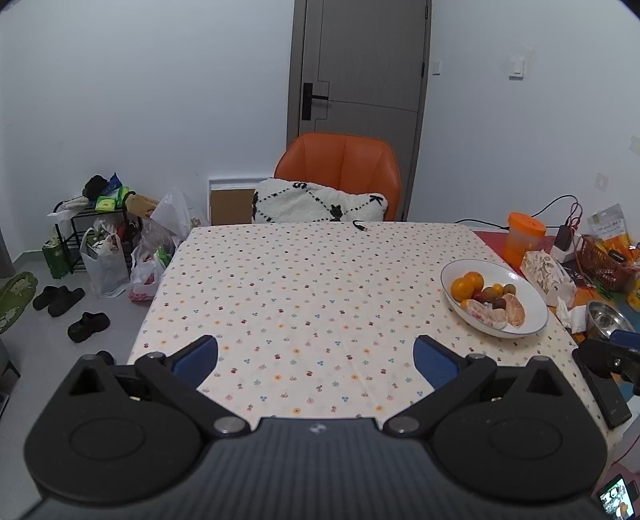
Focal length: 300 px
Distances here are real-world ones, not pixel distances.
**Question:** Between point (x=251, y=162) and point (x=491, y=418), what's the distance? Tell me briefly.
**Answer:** My estimate is 184cm.

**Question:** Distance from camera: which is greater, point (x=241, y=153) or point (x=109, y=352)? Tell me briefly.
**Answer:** Point (x=241, y=153) is further.

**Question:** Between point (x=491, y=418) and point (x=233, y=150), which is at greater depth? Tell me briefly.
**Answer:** Point (x=233, y=150) is the more distant one.

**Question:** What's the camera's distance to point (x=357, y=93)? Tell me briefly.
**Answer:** Roughly 158cm.

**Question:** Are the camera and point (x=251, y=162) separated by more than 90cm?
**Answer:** Yes.

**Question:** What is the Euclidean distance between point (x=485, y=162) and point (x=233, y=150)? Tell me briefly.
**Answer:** Somewhere around 140cm.

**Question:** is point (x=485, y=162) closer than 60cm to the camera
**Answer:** No.

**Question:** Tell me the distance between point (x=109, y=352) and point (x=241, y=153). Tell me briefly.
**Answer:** My estimate is 134cm.

